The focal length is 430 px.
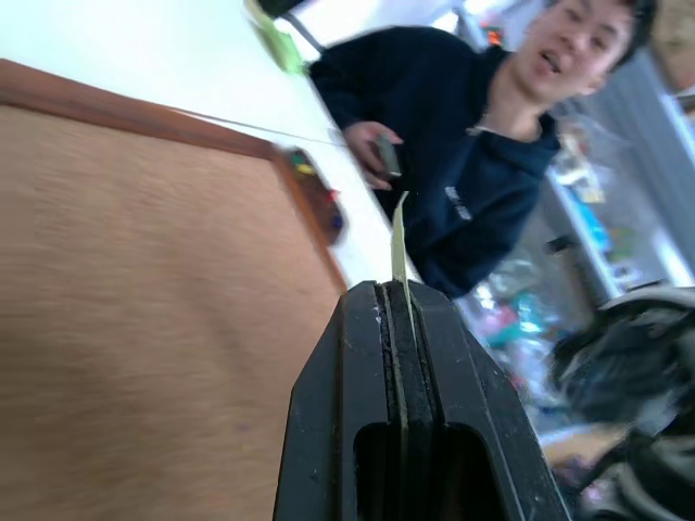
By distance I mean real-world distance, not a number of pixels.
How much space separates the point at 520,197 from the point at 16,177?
795 mm

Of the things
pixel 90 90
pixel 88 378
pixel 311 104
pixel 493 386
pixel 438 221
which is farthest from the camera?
pixel 438 221

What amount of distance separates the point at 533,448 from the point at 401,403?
0.058 ft

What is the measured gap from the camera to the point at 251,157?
0.961ft

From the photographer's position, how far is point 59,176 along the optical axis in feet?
0.455

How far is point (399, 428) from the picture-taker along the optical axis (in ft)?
0.187

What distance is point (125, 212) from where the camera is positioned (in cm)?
15.8

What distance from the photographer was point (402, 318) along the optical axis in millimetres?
74

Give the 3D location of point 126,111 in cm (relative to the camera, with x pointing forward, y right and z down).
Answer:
(18.5, -9.7, -6.7)

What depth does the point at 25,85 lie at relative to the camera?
0.141 meters

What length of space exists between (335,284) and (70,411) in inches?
8.76

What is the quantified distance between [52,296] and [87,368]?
22 mm

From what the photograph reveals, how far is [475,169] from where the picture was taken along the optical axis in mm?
777

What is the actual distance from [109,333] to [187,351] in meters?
0.031

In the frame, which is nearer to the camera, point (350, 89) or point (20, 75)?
point (20, 75)

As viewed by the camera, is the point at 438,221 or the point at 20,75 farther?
the point at 438,221

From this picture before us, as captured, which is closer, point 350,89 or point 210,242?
point 210,242

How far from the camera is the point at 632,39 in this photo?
0.632 metres

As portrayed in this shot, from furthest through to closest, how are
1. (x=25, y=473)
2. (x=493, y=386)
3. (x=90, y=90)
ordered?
(x=90, y=90) > (x=25, y=473) > (x=493, y=386)

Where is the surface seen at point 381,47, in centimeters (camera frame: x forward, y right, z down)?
(80.6, 6.3, -41.3)

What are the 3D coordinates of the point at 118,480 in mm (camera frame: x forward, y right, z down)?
(110, -60, 56)

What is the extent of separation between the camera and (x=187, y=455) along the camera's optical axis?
0.132 metres

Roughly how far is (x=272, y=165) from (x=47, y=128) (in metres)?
0.188
